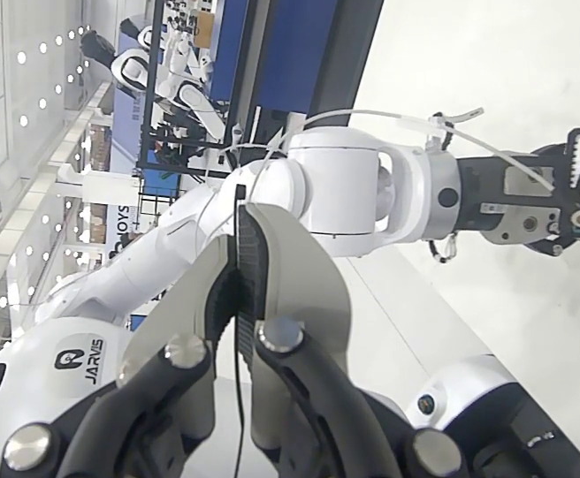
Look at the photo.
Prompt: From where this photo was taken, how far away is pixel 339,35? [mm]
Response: 1567 mm

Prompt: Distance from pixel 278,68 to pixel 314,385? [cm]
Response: 178.2 cm

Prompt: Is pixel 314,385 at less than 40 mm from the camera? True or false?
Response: false

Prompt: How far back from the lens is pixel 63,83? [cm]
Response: 521.8 cm

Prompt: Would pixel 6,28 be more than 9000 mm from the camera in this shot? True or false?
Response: false

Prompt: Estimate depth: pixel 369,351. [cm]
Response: 172.3 cm

